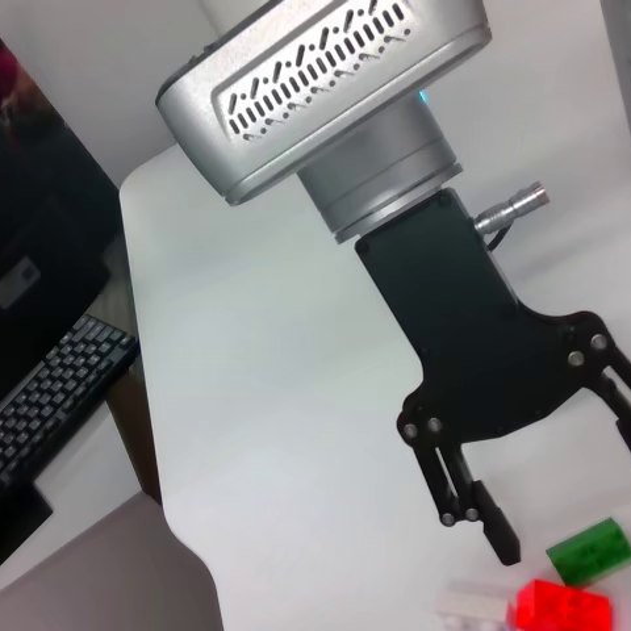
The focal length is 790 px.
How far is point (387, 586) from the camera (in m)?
0.379
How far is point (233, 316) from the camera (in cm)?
55.2
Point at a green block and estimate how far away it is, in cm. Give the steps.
Pixel: (592, 550)
Opposite edges: (557, 571), (625, 536)
Size in the image = √((625 - 557)² + (571 - 536)²) = 76 px
Real size ≈ 3.1 cm
Depth = focal length × real size / size in the image = 790 × 3.1 / 76 = 32.2 cm
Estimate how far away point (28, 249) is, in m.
0.765
